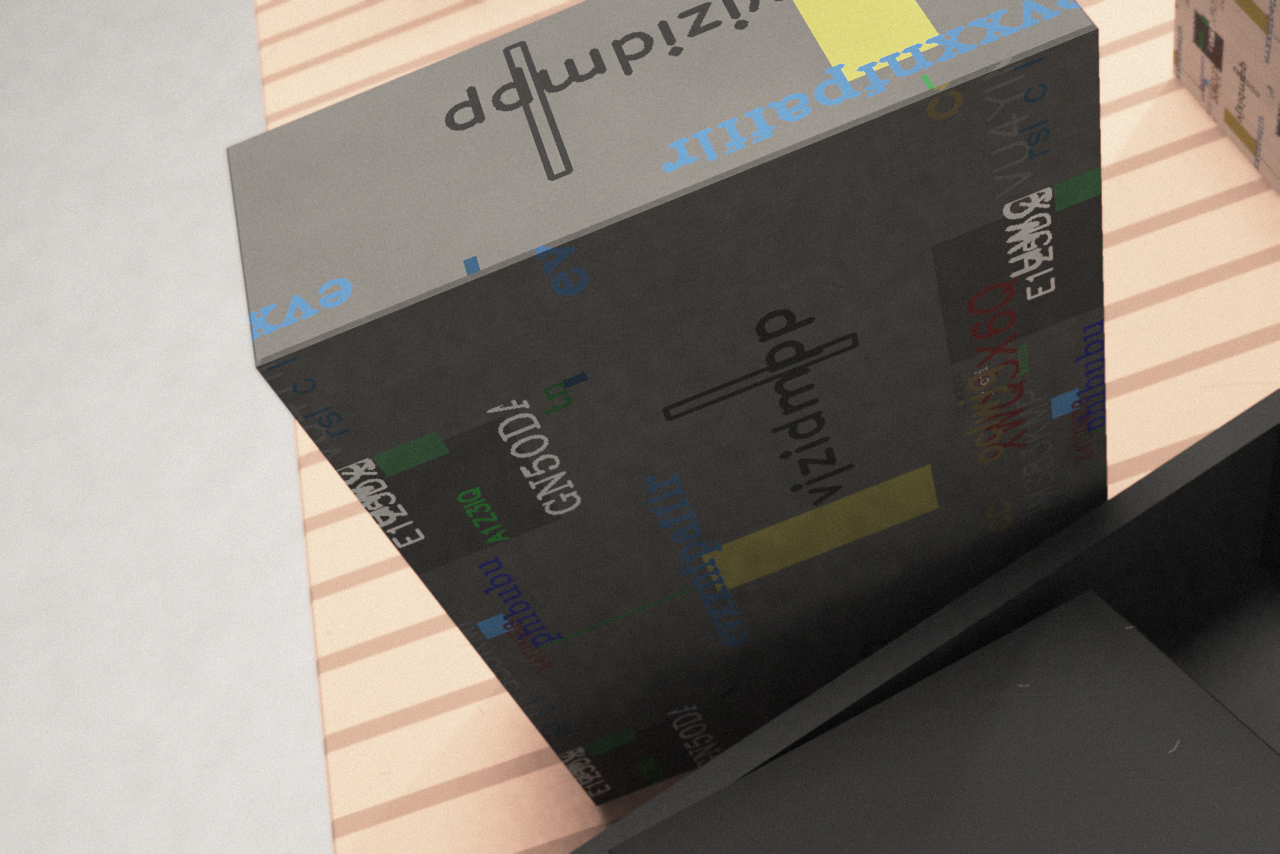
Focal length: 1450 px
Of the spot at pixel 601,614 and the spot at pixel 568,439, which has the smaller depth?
The spot at pixel 568,439
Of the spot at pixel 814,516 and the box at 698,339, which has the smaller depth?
The box at 698,339
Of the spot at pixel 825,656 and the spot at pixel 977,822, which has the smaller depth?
The spot at pixel 977,822
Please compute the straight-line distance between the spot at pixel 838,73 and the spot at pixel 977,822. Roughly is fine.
162 millimetres
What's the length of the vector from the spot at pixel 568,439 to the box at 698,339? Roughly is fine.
36 millimetres
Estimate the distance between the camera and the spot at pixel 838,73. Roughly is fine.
269 millimetres
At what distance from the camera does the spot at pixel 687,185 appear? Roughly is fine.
263 millimetres
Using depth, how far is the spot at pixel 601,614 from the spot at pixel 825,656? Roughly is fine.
79 millimetres
